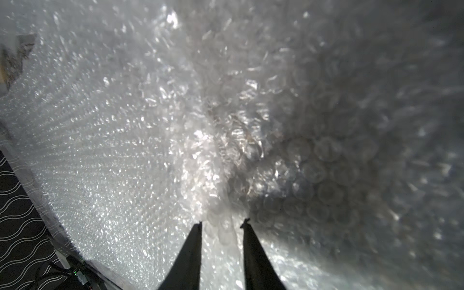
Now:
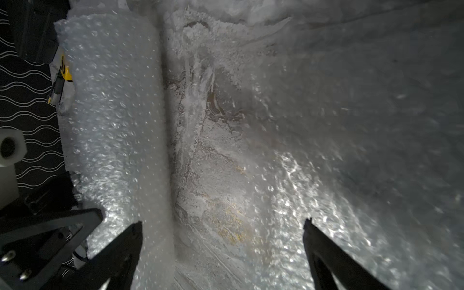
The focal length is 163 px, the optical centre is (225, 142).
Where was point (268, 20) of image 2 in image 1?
out of view
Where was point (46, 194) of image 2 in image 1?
moved
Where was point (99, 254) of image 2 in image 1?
on the gripper
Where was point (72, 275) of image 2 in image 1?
on the gripper
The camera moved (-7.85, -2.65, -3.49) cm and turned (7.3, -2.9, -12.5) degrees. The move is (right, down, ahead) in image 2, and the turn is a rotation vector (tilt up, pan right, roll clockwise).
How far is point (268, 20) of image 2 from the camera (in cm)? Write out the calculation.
In image 1: out of view, so can't triangulate
Depth ≈ 13.3 cm
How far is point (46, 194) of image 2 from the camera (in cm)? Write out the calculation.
In image 1: it moved, so can't triangulate
Depth ≈ 16.1 cm
